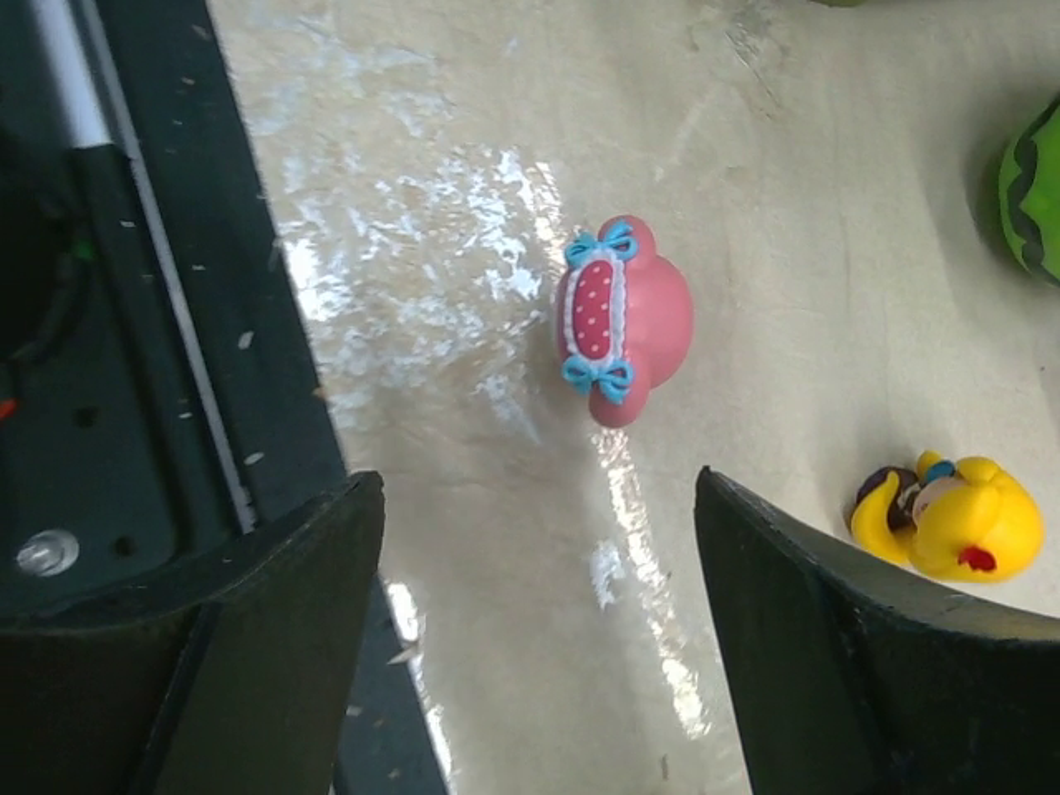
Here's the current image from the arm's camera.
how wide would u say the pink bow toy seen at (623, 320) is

0.040 m

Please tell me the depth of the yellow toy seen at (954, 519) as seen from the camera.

0.178 m

